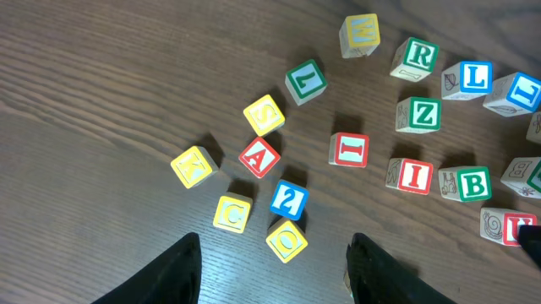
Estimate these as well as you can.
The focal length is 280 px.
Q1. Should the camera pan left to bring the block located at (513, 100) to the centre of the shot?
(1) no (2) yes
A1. (1)

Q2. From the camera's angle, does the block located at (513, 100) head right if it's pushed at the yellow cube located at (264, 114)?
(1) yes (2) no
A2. (2)

